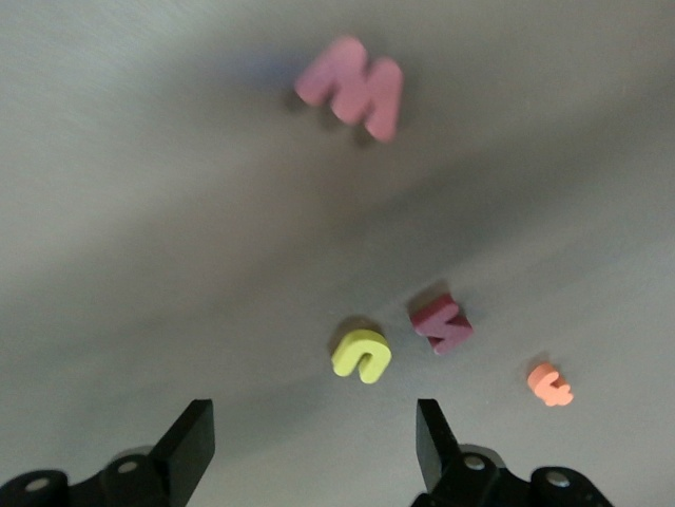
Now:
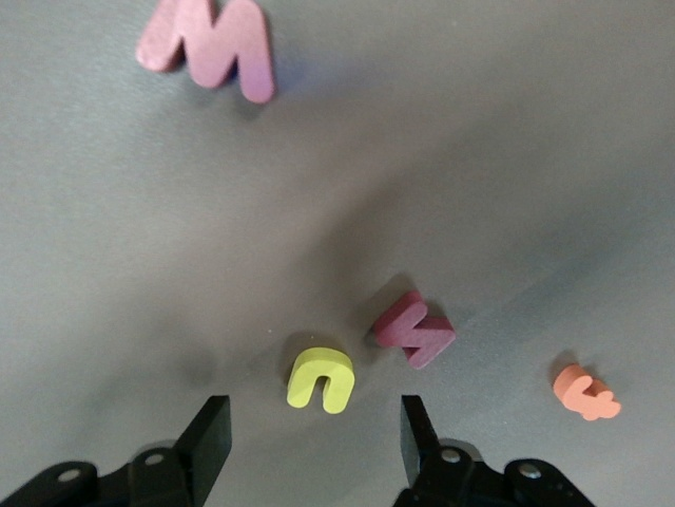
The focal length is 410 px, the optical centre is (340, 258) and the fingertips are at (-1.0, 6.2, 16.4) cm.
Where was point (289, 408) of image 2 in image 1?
[330, 375]
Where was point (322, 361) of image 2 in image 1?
[369, 341]
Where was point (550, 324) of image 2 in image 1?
[537, 330]
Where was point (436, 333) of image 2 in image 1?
[459, 328]
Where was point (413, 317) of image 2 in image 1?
[447, 314]
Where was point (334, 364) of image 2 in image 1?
[378, 345]
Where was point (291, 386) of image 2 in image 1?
[339, 359]
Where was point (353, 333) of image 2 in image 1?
[394, 321]
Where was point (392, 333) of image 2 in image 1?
[428, 325]
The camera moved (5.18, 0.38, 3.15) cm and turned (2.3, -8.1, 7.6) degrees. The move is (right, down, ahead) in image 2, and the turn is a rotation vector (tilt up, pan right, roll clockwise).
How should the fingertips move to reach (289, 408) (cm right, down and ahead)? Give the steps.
Match in image 1: (330, 375)
Lens distortion: small
Corrected for the turn = (330, 375) rotated by (-2.3, 8.1, -7.6) degrees = (405, 391)
Disparity in x = 405 - 289 = 116 px
Pixels from centre = 405 - 340 = 65 px
Depth = (focal length * move right - pixels from centre * move ahead) / disparity = (410 * 5.18 - 65 * 3.15) / 116 = (2123.8 - 204.75) / 116 = 1919.05 / 116 = 16.5 cm
Right of the camera = (x - centre x) * depth / focal length = (289 - 340) * 16.5 / 410 = -2.1 cm
Down from the camera = (y - centre y) * depth / focal length = (408 - 258) * 16.5 / 410 = 6.0 cm
Offset = (right, down, depth) - fingertips = (-2.1, 6.0, 16.5) - (-1.0, 6.2, 16.4) = (-1.1, -0.2, 0.1) cm
Would closing now pinch that exact spot? yes
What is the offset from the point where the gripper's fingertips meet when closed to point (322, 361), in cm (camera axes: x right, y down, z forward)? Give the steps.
Match in image 1: (369, 341)
Lens distortion: small
Corrected for the turn = (369, 341) rotated by (-2.3, 8.1, -7.6) degrees = (441, 352)
Disparity in x = 441 - 322 = 119 px
Pixels from centre = 441 - 340 = 101 px
Depth = (focal length * move right - pixels from centre * move ahead) / disparity = (410 * 5.18 - 101 * 3.15) / 119 = (2123.8 - 318.15) / 119 = 1805.65 / 119 = 15.2 cm
Right of the camera = (x - centre x) * depth / focal length = (322 - 340) * 15.2 / 410 = -0.7 cm
Down from the camera = (y - centre y) * depth / focal length = (361 - 258) * 15.2 / 410 = 3.8 cm
Offset = (right, down, depth) - fingertips = (-0.7, 3.8, 15.2) - (-1.0, 6.2, 16.4) = (0.3, -2.4, -1.2) cm
Would closing now pinch that exact spot? no
